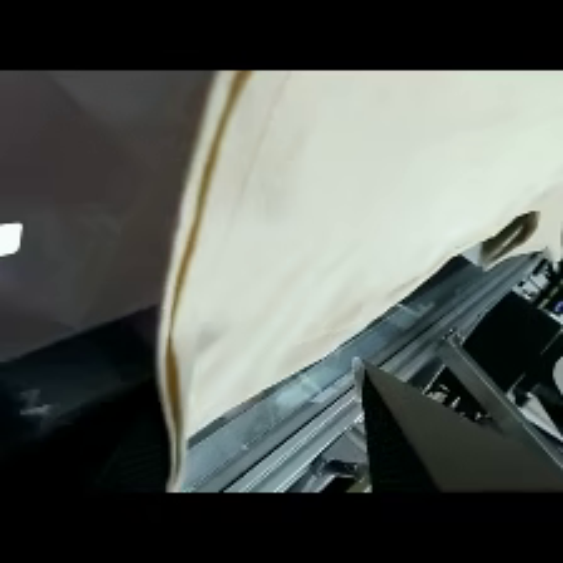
depth reading for the spot at <519, 393> (cm): 66.3
proximity winner the spot at <413, 355> vs the spot at <559, 390>: spot at <413, 355>
deeper object, the spot at <516, 388> vs the spot at <511, 420>: spot at <516, 388>
depth of the spot at <491, 393> (cm): 53.6
